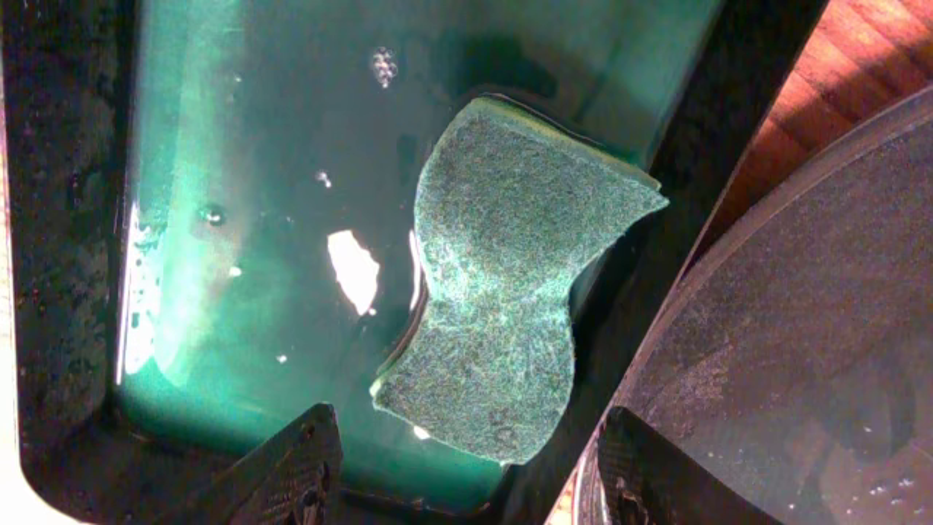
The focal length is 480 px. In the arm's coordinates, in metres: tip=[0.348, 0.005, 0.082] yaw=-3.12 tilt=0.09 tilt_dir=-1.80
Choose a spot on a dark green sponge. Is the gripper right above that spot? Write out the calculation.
Dark green sponge: at (509, 277)
Going straight down, the gripper lands at: (463, 294)
Gap right in the picture ≈ 0.015 m
Gap up in the picture ≈ 0.007 m
Picture right, in the arm's axes = (cos(yaw), sin(yaw)) = (cos(-3.12), sin(-3.12)) = (-1.000, -0.022)
Picture up, in the arm's axes = (-sin(yaw), cos(yaw)) = (0.022, -1.000)
Move = gap right × picture right + gap up × picture up = 0.015 × (-1.000, -0.022) + 0.007 × (0.022, -1.000) = (-0.015, -0.007) m
New position = tip + move = (0.348, 0.005) + (-0.015, -0.007) = (0.333, -0.002) m
Distance to move = √((-0.015)² + (-0.007)²) = 0.017 m
Lined up (within 0.02 m)? 0.017 < 0.02, so yes
